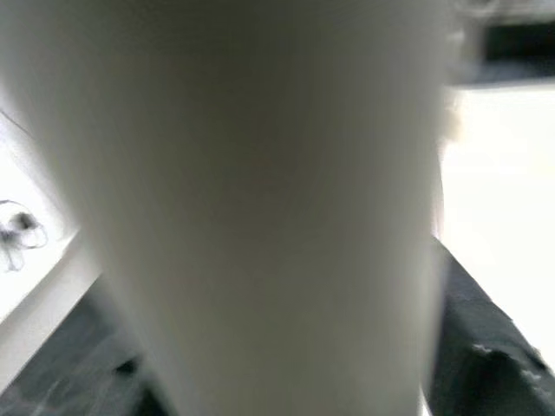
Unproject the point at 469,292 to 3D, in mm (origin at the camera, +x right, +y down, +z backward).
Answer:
(39, 18, -72)

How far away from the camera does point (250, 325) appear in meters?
0.062

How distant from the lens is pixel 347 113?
43 millimetres

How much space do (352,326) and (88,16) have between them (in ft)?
0.195

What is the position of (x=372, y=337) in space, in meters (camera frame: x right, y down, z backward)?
(0.019, 0.027, -0.070)

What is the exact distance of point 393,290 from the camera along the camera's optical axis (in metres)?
0.065

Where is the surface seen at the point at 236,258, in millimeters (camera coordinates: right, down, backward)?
(-7, 8, -53)

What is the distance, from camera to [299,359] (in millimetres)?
65

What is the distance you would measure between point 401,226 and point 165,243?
0.135 feet

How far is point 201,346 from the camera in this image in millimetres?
66

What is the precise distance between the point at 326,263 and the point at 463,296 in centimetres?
3.7

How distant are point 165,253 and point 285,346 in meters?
0.028

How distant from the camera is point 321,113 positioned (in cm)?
4.2

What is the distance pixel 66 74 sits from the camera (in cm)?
4.9

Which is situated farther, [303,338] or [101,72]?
[303,338]

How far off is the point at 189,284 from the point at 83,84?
0.032 m

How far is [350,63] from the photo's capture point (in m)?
0.039

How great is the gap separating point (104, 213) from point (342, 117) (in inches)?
1.38

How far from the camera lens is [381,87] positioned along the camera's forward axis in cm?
4.2

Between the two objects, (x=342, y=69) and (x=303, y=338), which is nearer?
(x=342, y=69)
